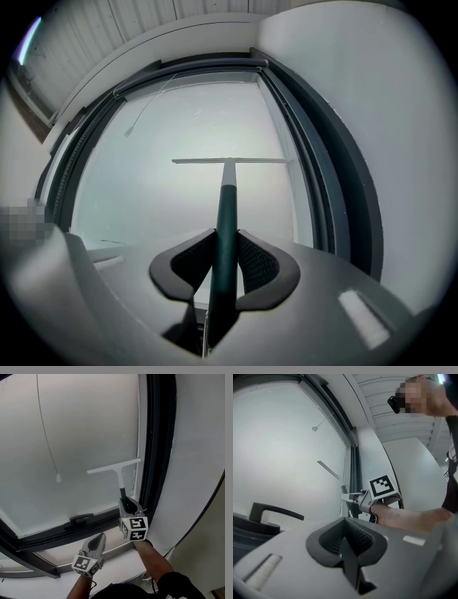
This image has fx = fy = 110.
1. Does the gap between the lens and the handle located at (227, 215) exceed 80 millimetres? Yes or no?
yes
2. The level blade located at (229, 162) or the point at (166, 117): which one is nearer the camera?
the level blade located at (229, 162)
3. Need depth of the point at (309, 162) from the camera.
151 millimetres
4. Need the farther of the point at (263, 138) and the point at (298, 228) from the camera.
the point at (263, 138)
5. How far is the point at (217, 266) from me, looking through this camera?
81 millimetres
